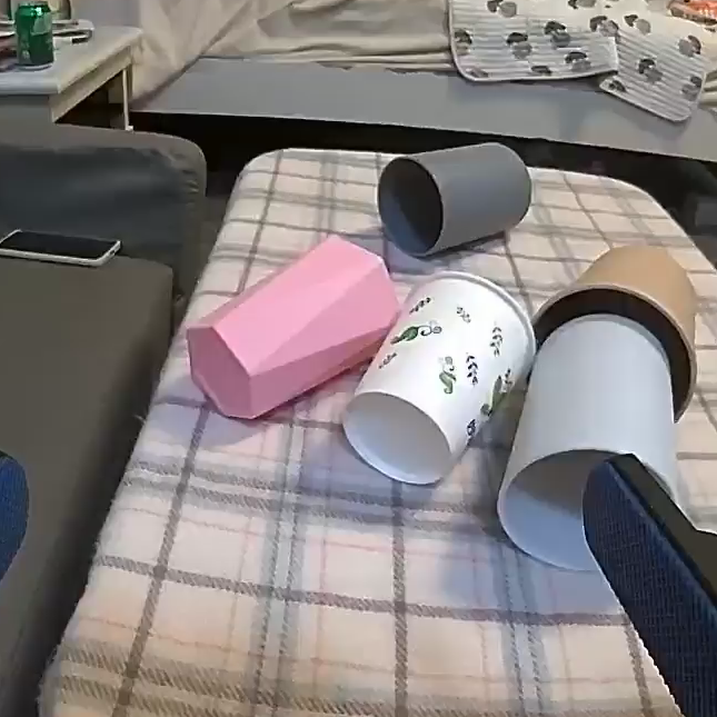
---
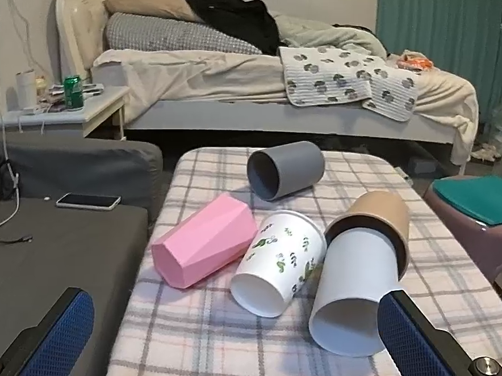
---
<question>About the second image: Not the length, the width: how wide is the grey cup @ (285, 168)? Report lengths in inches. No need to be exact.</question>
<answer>3</answer>
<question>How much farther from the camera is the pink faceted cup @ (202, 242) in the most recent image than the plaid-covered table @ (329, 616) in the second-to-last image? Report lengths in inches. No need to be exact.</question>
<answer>3</answer>
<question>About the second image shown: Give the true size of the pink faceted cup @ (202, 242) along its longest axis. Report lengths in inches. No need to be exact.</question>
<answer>4</answer>
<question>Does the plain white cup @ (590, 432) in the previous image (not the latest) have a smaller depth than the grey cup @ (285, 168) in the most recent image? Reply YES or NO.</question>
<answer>YES</answer>
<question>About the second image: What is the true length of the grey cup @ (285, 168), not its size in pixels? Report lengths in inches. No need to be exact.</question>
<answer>5</answer>
